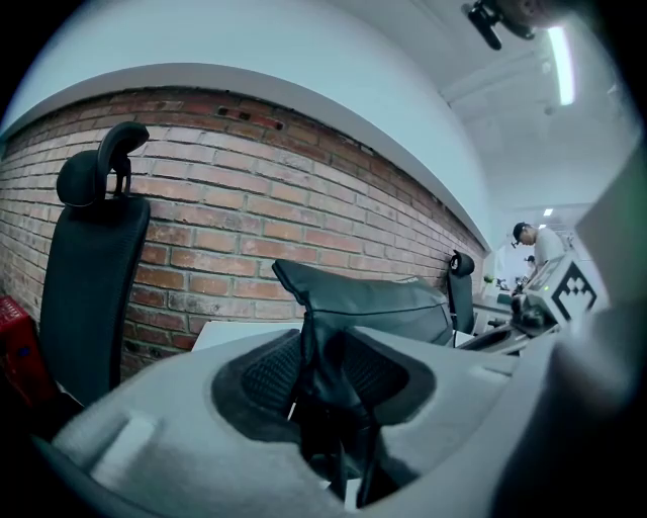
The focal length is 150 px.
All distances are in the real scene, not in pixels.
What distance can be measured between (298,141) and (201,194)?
1.132 ft

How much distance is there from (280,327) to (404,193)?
790 millimetres

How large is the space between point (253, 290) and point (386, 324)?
0.371 m

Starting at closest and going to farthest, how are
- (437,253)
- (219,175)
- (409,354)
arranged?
(409,354), (219,175), (437,253)

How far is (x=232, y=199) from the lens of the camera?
0.363 m

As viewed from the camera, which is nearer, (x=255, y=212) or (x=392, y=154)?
(x=255, y=212)

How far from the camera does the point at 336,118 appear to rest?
40.2 centimetres

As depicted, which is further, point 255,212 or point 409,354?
point 255,212

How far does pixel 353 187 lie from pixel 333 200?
0.360ft

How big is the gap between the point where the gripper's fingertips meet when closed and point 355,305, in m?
0.025

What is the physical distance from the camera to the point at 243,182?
0.373m

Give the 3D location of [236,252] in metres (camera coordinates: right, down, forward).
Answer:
(-0.232, -0.011, 0.375)

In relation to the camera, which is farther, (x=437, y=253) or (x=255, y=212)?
(x=437, y=253)

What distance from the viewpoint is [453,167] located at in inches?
24.89

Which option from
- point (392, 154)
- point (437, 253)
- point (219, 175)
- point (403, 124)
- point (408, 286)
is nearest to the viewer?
point (408, 286)

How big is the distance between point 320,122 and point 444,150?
62.8 centimetres

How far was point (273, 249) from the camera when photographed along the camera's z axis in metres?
0.420

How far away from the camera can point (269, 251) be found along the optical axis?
41.5 cm

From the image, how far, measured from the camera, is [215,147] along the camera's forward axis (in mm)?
327

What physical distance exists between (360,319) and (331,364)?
42mm

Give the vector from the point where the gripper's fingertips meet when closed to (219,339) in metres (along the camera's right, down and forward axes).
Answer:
(-0.245, 0.138, 0.177)

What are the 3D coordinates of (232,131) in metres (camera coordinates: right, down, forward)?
(-0.274, -0.379, 0.340)

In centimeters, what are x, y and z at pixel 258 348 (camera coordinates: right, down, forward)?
(-3.2, 4.6, 6.6)

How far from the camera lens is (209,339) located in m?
0.273

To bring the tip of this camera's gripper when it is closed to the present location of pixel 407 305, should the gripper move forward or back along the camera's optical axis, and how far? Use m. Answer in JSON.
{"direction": "forward", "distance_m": 0.042}

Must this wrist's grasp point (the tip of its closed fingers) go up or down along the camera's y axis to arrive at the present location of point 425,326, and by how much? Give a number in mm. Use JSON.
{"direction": "down", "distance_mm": 28}

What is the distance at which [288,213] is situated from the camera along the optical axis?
0.436 m
